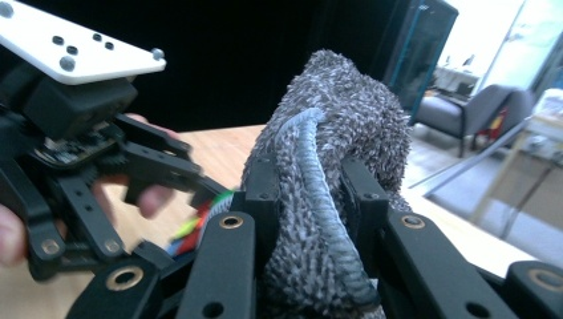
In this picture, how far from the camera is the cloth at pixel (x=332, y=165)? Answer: Roughly 9 centimetres
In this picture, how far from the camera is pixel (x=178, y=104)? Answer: Roughly 100 centimetres
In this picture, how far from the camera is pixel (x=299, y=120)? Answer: Roughly 10 centimetres
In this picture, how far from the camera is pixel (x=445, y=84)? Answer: Roughly 405 centimetres
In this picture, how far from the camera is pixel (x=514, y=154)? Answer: Roughly 130 centimetres
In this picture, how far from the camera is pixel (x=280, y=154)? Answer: Roughly 9 centimetres
